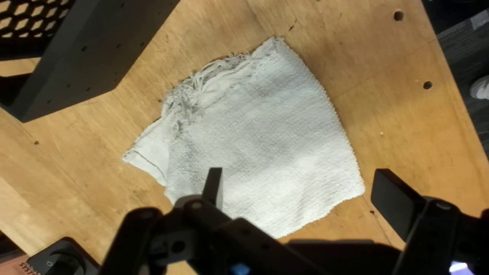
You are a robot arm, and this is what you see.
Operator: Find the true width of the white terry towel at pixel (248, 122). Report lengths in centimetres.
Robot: Roughly 21.4 centimetres.
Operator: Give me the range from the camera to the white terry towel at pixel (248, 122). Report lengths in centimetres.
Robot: Roughly 30.4 centimetres.
